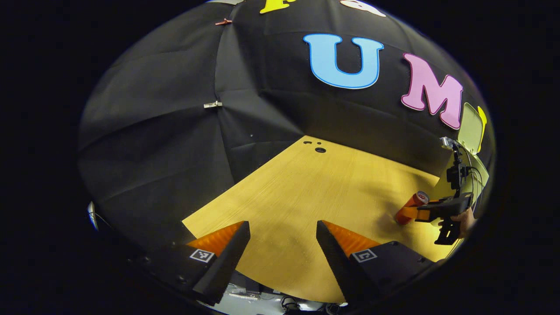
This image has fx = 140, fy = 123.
Comparing the desk at (306, 188) with the spot at (346, 115), the object at greater depth is the spot at (346, 115).
distance from the desk at (306, 188) to the spot at (337, 143) is roughly 407 millimeters
The depth of the spot at (245, 82) is 607 millimeters.
Going straight from the spot at (243, 134) to the spot at (245, 82) covers 327 millimeters.
The distance between the lens and the spot at (337, 143) is 696 millimeters.
The spot at (243, 134) sits 744 millimeters from the camera.
The camera's distance to the spot at (229, 79) comes out to 557 millimeters.
The camera is separated from the spot at (230, 110) by 640 millimeters.
